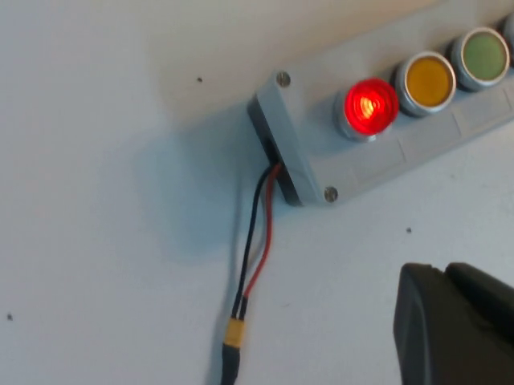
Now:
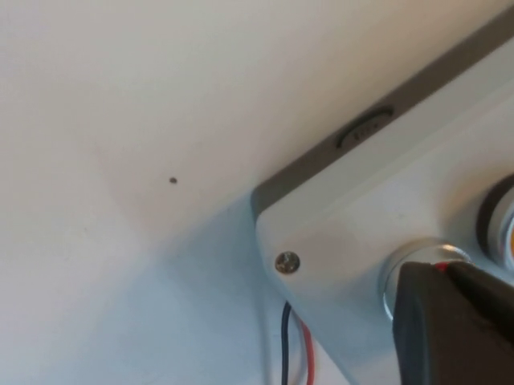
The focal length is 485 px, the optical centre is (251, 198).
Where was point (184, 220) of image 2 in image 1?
[200, 109]
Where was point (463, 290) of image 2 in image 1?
on the gripper
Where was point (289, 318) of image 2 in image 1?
[257, 200]
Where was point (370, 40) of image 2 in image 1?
[335, 25]
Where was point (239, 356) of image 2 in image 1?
[216, 221]
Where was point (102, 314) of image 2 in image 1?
[125, 165]
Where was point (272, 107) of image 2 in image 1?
[271, 49]
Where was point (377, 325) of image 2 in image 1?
[328, 133]
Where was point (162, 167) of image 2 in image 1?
[194, 69]
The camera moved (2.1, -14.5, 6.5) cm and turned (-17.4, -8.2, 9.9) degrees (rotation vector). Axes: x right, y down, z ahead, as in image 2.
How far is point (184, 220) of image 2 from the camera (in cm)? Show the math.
Same point in image 1: (200, 109)
Lens distortion: small
With the camera's turn undone = (200, 109) rotated by (17.4, 8.2, -9.9) degrees = (238, -50)
Parallax in y = -50 - 220 = -270 px
Pixels from centre = -50 - 198 = -248 px
Depth = (focal length * move down - pixels from centre * move ahead) / parallax = (485 * (-14.5) - (-248) * 6.5) / (-270) = (-7032.5 - (-1612)) / (-270) = -5420.5 / (-270) = 20.1 cm
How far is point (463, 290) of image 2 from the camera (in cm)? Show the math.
Same point in image 1: it moves with the camera, so can't triangulate
Estimated depth ≈ 9.9 cm
